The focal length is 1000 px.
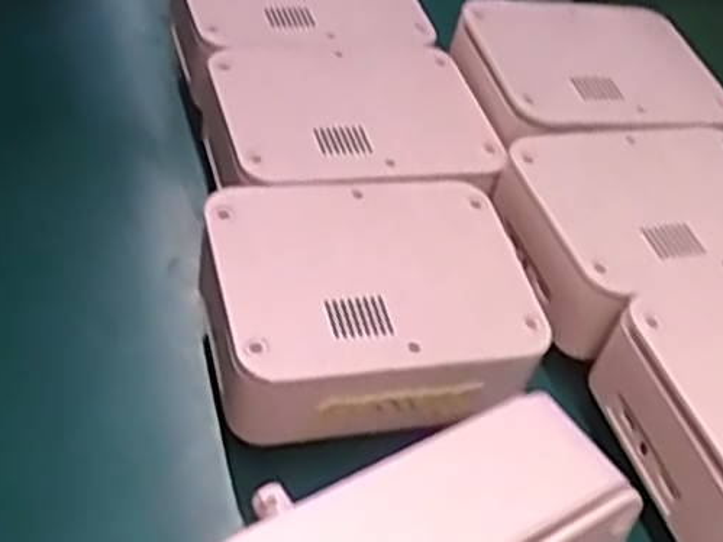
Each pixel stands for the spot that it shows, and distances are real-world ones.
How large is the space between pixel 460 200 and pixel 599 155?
0.224ft

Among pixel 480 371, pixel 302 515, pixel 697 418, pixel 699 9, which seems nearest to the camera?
pixel 302 515

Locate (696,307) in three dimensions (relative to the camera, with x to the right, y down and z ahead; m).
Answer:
(0.131, 0.014, 0.393)

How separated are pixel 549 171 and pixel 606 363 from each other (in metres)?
0.089

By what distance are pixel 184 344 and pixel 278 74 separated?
139mm

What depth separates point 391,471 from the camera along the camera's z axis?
0.980 feet

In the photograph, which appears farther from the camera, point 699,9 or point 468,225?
point 699,9

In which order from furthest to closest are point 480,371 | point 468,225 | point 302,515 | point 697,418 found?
point 468,225 > point 480,371 > point 697,418 > point 302,515

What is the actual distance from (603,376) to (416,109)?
0.522ft

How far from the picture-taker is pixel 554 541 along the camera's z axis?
277 mm

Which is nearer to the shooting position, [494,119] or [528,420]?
[528,420]

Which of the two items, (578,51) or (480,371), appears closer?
(480,371)

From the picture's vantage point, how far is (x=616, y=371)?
398mm

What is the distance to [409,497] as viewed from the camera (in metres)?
0.307

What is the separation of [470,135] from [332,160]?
0.071 m

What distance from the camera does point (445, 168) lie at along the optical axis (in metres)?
0.450

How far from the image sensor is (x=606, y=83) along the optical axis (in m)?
0.487

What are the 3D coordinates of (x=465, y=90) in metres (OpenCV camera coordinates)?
(0.051, -0.089, 0.495)

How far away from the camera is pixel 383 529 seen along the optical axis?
30.6cm

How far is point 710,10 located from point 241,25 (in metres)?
0.375

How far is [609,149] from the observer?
458 mm

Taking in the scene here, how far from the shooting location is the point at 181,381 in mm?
485

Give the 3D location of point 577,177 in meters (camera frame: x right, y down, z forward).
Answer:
(0.094, -0.041, 0.438)
